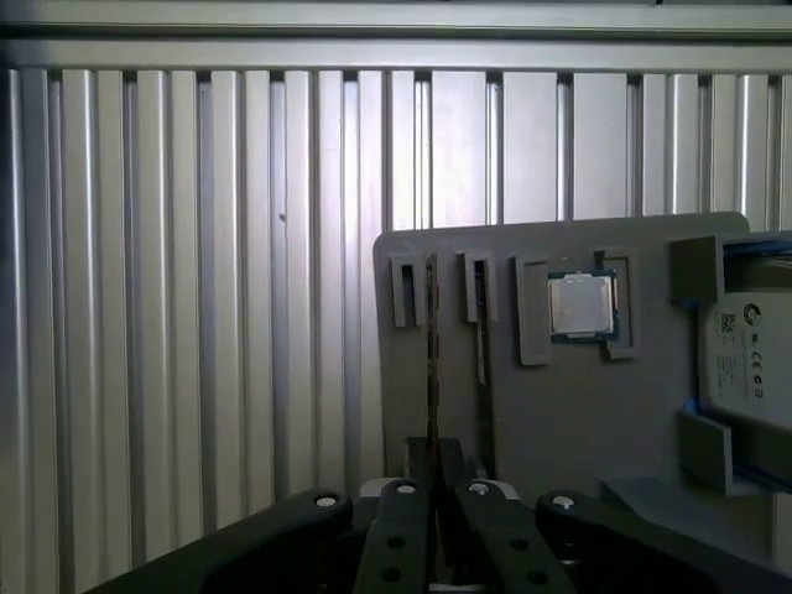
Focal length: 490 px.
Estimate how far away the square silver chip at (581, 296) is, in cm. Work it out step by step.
Physical span ≈ 3.4 cm
Endpoints: (581, 272), (581, 338)
Apparent span = 338 - 272 = 66 px
Depth = focal length · physical span / apparent span = 490 · 3.4 / 66 = 25.2 cm
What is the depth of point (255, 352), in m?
0.265
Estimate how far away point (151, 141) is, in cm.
26.2
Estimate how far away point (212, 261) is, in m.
0.263
